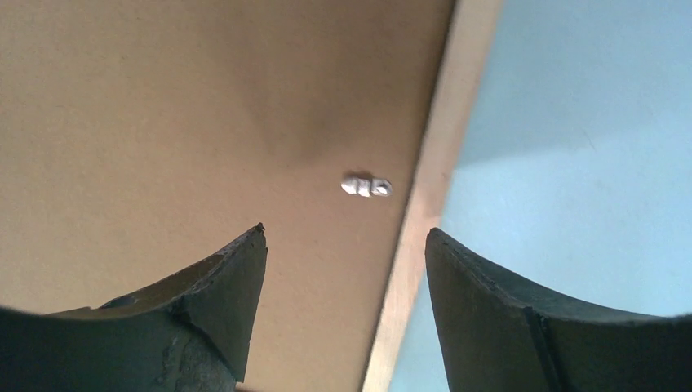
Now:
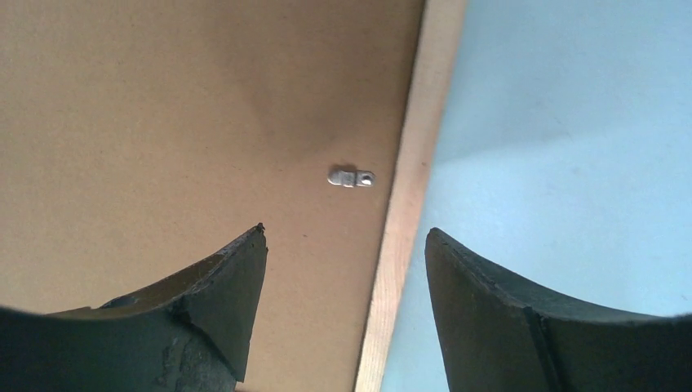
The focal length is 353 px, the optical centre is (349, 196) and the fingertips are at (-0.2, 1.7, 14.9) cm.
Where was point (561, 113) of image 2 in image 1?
[585, 121]
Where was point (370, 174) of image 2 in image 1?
[387, 183]
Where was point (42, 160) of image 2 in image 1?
[41, 156]
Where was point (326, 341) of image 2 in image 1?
[334, 346]
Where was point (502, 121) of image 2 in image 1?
[525, 130]
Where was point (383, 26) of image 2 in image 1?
[407, 29]
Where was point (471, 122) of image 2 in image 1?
[493, 132]
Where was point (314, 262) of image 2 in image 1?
[325, 268]
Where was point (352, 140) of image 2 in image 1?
[368, 146]
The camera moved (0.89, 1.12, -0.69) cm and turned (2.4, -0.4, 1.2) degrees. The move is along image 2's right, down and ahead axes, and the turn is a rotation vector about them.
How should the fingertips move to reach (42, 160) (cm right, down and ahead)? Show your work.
Match in image 1: (41, 156)
Lens distortion: small
Corrected for the turn = (41, 156) rotated by (-2.4, 0.4, -1.2) degrees = (46, 177)
Disparity in y = 177 − 160 = 17 px
Pixels from centre = 177 − 196 = -19 px
Depth = (focal length × move down − pixels from centre × move ahead) ÷ disparity = (353 × 1.12 − (-19) × (-0.69)) ÷ 17 = (395.36 − 13.11) ÷ 17 = 382.25 ÷ 17 = 22.5 cm
Right of the camera ≈ -19.9 cm
Down from the camera ≈ -2.3 cm
From the fingertips = (right, down, depth) − fingertips = (-19.9, -2.3, 22.5) − (-0.2, 1.7, 14.9) = (-19.7, -4.0, 7.6) cm
Is that point where the fingertips would close? no
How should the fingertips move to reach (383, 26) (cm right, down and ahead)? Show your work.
Match in image 1: (407, 29)
Lens distortion: small
Corrected for the turn = (407, 29) rotated by (-2.4, 0.4, -1.2) degrees = (405, 45)
Disparity in x = 405 − 383 = 22 px
Pixels from centre = 405 − 349 = 56 px
Depth = (focal length × move right − pixels from centre × move ahead) ÷ disparity = (353 × 0.89 − 56 × (-0.69)) ÷ 22 = (314.17 − (-38.64)) ÷ 22 = 352.81 ÷ 22 = 16.0 cm
Right of the camera = (x − centre x) × depth ÷ focal length = (383 − 349) × 16.0 ÷ 353 = 1.5 cm
Down from the camera = (y − centre y) × depth ÷ focal length = (26 − 196) × 16.0 ÷ 353 = -7.7 cm
From the fingertips = (right, down, depth) − fingertips = (1.5, -7.7, 16.0) − (-0.2, 1.7, 14.9) = (1.7, -9.4, 1.1) cm
Is that point where the fingertips would close? no
